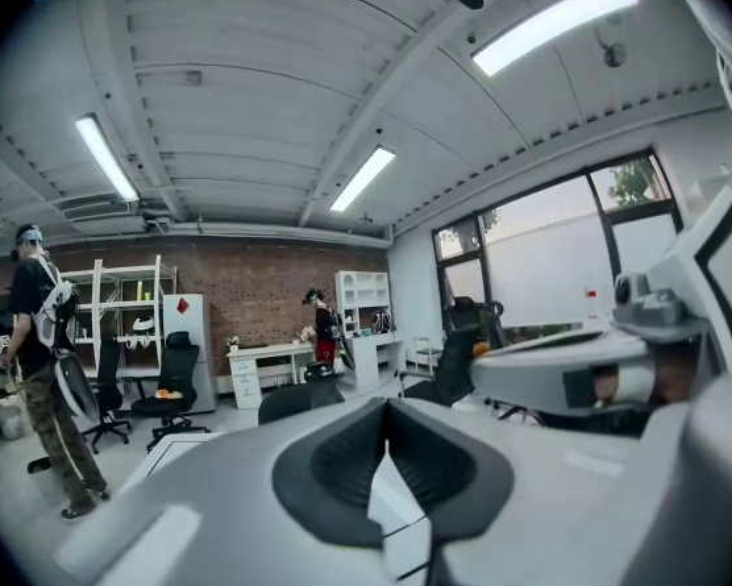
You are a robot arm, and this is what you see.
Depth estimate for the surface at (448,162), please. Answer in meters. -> Roughly 2.11 m.
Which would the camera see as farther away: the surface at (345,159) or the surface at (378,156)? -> The surface at (345,159).
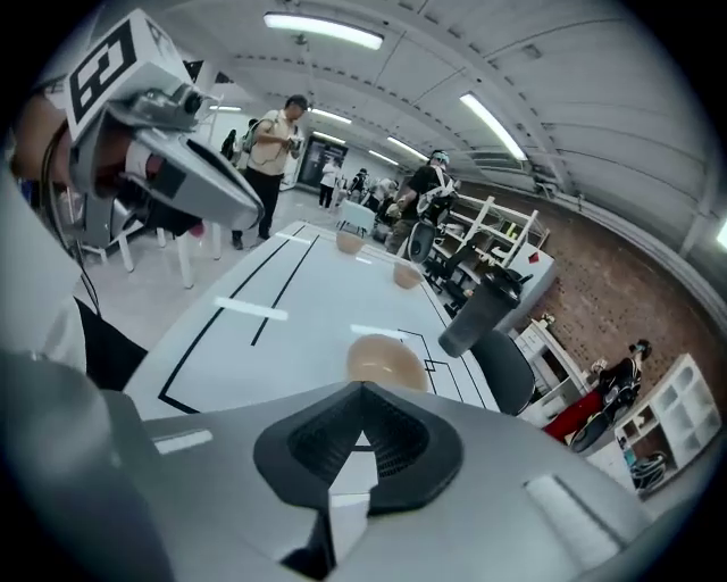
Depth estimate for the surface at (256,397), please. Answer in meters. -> Roughly 0.16 m.
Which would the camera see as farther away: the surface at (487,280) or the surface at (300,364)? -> The surface at (487,280).
